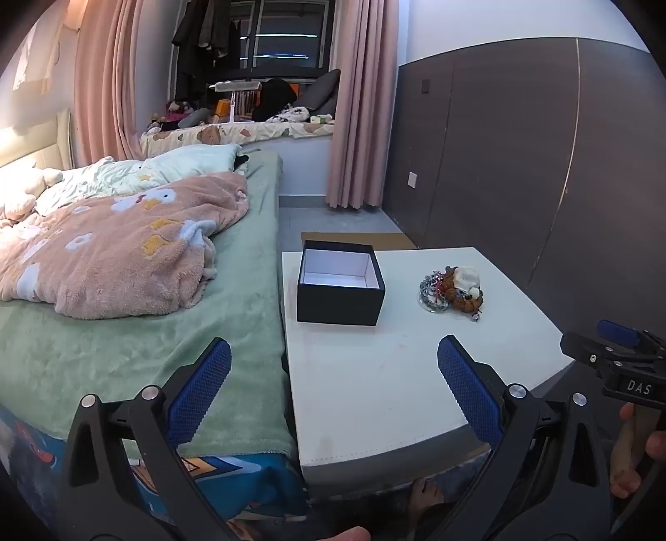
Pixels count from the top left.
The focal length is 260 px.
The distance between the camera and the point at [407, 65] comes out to 1.34 m.
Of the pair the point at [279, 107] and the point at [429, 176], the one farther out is the point at [279, 107].
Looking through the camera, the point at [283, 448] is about 0.19 m away.
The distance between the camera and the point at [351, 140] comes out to 1.61 m.
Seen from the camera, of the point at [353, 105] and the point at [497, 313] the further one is the point at [353, 105].
